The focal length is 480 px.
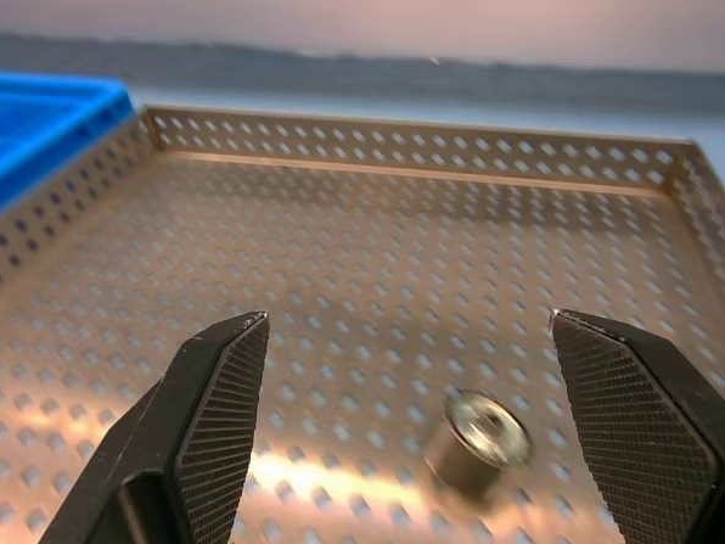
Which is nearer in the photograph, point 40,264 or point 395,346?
point 395,346

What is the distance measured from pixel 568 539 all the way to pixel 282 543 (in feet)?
0.343

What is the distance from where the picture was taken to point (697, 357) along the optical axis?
0.238 meters

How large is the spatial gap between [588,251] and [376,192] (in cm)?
14.9

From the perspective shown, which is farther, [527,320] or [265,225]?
[265,225]

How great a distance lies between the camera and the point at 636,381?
7.6 centimetres

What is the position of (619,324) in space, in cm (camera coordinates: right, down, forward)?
(4.8, 1.0, 8.9)

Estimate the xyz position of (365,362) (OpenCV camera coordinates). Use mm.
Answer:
(1, 45, 241)

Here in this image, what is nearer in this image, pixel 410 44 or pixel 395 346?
pixel 395 346

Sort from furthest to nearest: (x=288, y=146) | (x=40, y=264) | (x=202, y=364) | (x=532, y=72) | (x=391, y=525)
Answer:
(x=532, y=72) → (x=288, y=146) → (x=40, y=264) → (x=391, y=525) → (x=202, y=364)

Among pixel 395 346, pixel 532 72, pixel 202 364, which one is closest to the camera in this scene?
pixel 202 364

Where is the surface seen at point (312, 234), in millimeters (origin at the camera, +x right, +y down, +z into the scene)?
(-34, -25, 323)

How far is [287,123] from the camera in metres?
0.367

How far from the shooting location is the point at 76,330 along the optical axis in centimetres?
26.1

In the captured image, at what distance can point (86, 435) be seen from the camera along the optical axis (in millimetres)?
213

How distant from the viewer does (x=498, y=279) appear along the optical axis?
0.285m

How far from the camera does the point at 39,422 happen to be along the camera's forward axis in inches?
8.57

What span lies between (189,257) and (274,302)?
2.96 inches

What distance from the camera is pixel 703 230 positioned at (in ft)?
1.016

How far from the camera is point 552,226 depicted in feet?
1.051

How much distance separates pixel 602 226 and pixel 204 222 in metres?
0.270

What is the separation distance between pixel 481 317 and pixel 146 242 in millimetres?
222

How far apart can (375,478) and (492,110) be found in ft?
1.302
